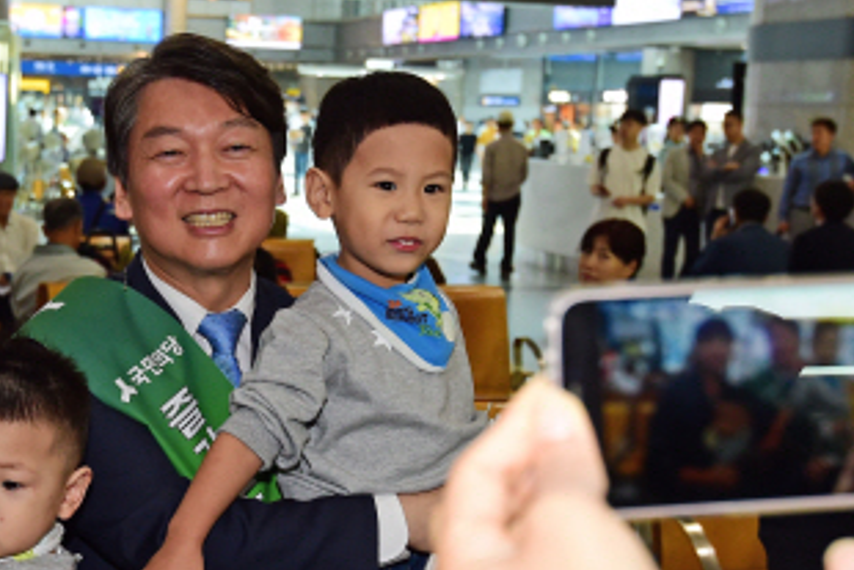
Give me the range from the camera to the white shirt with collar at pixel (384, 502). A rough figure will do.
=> Looks like 168 cm.
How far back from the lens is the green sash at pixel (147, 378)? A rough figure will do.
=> Maybe 168 cm.
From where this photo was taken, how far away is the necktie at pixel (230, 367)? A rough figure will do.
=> I'd estimate 182 cm.
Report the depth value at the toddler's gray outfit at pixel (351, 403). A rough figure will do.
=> Maybe 179 cm.
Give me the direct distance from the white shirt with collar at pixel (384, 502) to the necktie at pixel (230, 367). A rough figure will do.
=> Around 25 cm.
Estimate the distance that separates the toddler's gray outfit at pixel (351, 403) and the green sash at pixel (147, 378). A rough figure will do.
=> Best guess: 22 cm.
